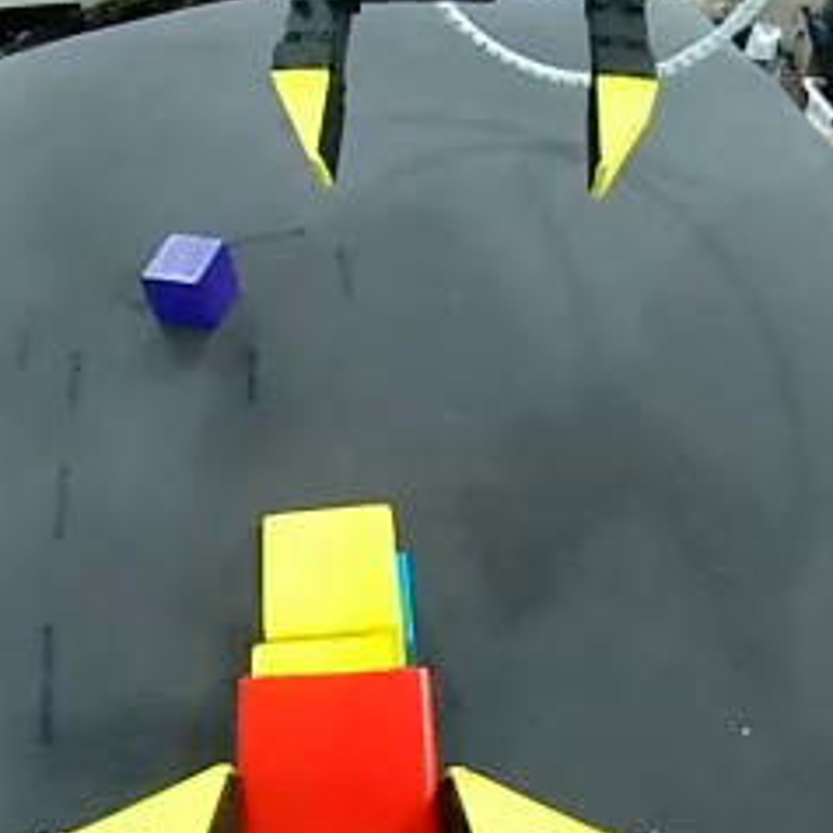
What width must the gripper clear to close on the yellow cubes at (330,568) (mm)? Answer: 30 millimeters wide.
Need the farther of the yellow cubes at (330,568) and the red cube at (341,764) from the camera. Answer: It's the yellow cubes.
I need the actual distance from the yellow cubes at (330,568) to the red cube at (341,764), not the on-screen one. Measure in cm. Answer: About 6.3 centimeters, straight-line.
